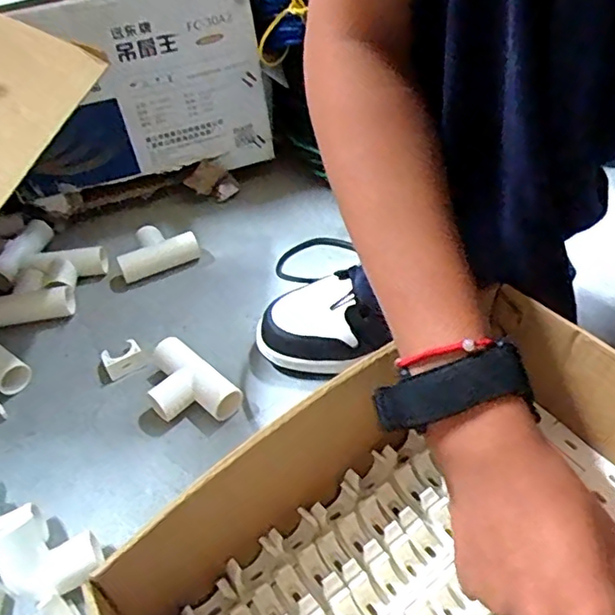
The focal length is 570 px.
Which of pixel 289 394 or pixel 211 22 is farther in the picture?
pixel 211 22

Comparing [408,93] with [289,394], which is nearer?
[408,93]

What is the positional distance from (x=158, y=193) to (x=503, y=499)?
1.756 ft

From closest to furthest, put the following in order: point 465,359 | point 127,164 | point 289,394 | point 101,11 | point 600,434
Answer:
point 465,359
point 600,434
point 289,394
point 101,11
point 127,164

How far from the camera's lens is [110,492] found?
424 millimetres

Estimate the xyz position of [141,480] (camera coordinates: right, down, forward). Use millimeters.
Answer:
(-125, 130, 428)

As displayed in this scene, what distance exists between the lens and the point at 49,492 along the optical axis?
428mm

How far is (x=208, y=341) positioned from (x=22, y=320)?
0.184m

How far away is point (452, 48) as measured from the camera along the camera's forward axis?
0.262m

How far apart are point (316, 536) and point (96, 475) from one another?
0.180m

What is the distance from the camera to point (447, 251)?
0.923ft

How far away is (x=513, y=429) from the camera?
0.863 ft

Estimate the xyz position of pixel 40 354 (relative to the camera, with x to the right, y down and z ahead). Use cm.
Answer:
(-24.4, 4.3, 52.1)

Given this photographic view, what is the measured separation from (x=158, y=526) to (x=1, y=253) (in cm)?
43.3

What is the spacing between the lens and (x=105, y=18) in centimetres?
52.9

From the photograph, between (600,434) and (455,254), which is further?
(600,434)

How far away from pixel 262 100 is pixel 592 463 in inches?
19.38

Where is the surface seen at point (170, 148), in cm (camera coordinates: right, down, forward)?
(-15.2, -17.6, 63.2)

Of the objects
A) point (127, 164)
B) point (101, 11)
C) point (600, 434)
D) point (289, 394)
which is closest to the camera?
point (600, 434)

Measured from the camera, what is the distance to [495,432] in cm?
26.4

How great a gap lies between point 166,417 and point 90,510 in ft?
0.279

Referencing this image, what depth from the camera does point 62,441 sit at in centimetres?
46.1

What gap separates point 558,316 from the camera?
0.343 m
